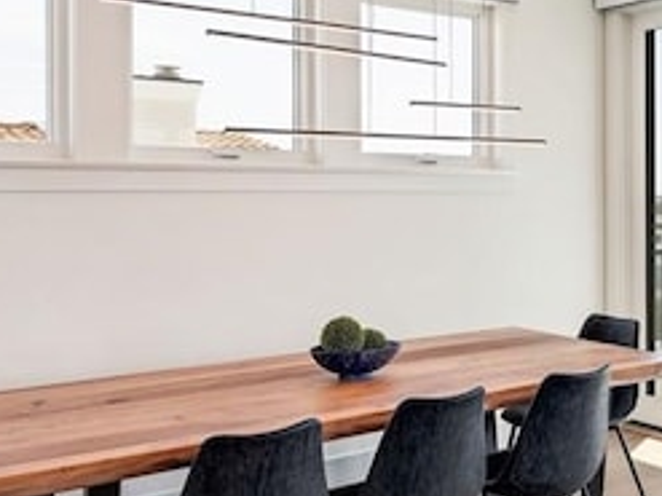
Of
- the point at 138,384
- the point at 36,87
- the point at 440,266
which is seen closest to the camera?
the point at 138,384

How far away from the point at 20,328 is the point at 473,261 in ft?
7.01

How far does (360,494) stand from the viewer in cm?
259

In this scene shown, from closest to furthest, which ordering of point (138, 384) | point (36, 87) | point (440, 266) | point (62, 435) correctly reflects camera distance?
point (62, 435), point (138, 384), point (36, 87), point (440, 266)

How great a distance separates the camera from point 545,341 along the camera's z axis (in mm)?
3688

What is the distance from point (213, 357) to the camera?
391 centimetres

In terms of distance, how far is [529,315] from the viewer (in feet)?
15.8

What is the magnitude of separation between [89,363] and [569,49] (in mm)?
2999

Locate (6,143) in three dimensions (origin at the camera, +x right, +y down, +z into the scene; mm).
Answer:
(-1170, -390, 3542)

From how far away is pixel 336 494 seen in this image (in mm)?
2967

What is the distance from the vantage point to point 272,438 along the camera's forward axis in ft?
7.18

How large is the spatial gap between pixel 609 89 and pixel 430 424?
3.20 meters

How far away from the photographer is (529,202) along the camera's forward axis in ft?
15.8

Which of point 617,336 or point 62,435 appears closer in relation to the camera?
point 62,435

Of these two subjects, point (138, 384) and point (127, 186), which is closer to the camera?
point (138, 384)

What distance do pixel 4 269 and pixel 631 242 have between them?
325cm

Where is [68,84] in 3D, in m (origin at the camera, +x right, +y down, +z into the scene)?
(-0.98, -0.63, 3.62)

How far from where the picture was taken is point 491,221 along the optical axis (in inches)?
184

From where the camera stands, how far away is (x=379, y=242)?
4.29m

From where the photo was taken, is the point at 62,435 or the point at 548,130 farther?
the point at 548,130

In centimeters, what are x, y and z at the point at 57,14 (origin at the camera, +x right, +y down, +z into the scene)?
(-102, -90, 363)

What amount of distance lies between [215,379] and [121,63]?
135cm

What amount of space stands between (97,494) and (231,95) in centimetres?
206
